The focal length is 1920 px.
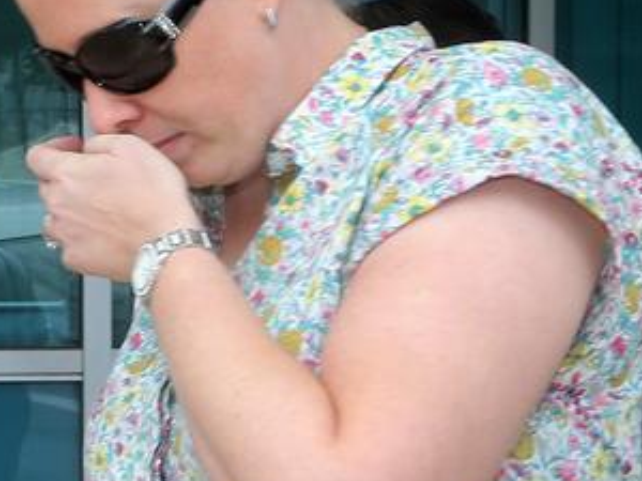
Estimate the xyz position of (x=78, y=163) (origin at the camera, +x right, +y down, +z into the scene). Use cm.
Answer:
(-17, -6, 138)

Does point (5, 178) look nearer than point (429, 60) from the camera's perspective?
No

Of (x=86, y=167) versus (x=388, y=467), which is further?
(x=86, y=167)

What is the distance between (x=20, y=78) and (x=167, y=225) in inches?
146

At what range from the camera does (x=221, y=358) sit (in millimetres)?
1196

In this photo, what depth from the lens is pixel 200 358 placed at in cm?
120

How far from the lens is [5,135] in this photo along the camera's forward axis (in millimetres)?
4953

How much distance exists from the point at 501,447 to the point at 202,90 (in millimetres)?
351

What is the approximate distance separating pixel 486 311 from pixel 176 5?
32 centimetres

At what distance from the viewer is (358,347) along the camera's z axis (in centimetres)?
119

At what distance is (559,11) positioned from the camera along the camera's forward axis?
5.10m

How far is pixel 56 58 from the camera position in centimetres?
141

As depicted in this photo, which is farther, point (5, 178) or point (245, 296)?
point (5, 178)

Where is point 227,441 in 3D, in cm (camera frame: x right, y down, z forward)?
(-6, 12, 118)

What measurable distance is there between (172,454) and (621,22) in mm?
3958

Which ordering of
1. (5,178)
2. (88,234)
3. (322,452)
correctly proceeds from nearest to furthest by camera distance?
(322,452), (88,234), (5,178)

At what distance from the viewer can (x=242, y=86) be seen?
138 cm

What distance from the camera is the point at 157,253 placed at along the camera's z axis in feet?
4.22

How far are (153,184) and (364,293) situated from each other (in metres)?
0.20

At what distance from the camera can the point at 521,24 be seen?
5.07m

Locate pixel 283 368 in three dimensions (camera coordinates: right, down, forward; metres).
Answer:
(-0.02, 0.08, 1.19)

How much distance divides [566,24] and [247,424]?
4.06 m

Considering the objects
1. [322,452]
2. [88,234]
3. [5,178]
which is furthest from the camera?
[5,178]
